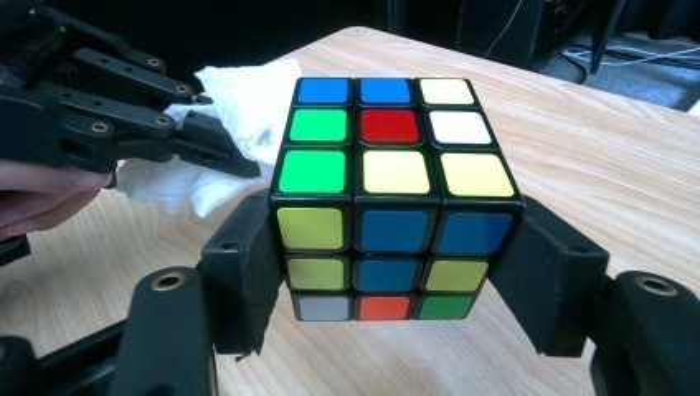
Before I pick it up, is the cube wider than 4.6 inches?
No.
distance from camera to the cube in inches?
About 2.7 inches.
How far does the camera sit from the worktop in inches?
About 11.4 inches.
